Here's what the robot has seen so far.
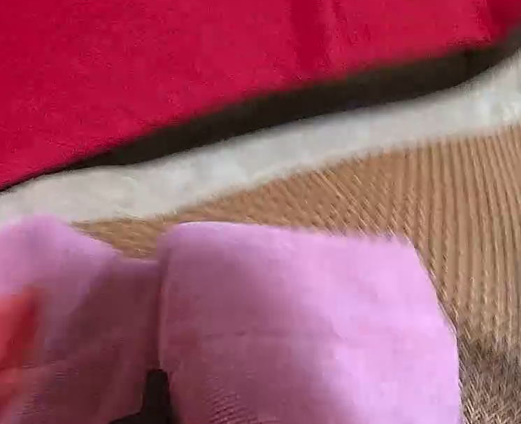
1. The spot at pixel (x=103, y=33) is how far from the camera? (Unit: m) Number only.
0.269
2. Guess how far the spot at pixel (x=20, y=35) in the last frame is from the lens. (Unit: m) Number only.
0.247
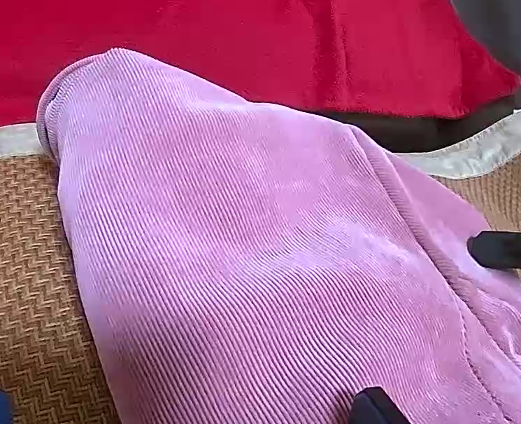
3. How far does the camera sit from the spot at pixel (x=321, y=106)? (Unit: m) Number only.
0.456
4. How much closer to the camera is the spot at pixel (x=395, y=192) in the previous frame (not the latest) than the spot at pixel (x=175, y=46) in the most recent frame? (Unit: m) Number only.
0.084
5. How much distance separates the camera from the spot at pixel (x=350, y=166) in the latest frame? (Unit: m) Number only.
0.217
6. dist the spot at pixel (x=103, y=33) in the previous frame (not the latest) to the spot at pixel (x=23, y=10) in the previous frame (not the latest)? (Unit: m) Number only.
0.060
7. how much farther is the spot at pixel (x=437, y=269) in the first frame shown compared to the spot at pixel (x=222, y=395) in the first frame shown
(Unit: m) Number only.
0.168
